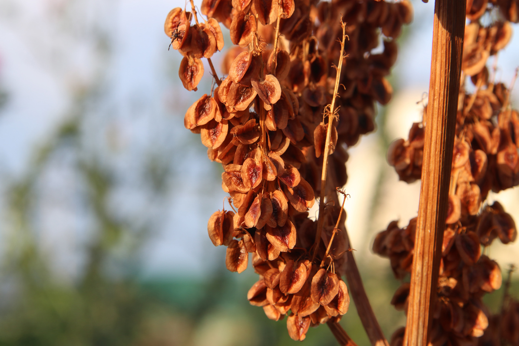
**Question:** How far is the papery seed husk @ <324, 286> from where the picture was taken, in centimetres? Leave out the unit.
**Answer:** 8.9

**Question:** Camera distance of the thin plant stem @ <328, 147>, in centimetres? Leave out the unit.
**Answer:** 9.1

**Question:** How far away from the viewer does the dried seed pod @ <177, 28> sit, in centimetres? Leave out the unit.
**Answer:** 9.3

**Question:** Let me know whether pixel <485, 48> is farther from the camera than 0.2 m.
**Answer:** nope

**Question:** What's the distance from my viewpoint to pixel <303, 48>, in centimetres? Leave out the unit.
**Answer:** 10.9

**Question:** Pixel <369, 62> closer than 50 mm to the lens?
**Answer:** nope

